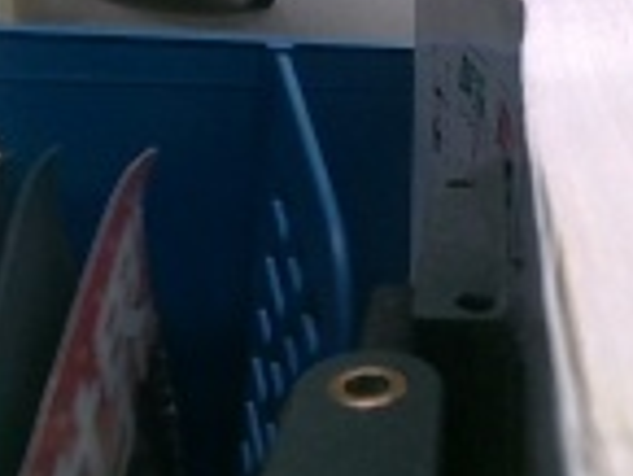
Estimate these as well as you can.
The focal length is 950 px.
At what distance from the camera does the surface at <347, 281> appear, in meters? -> 0.174 meters
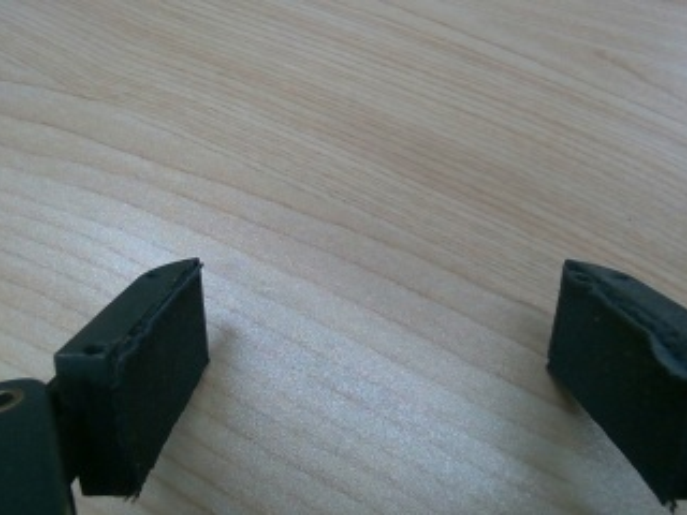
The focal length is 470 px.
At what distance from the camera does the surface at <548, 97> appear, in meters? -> 0.141 meters
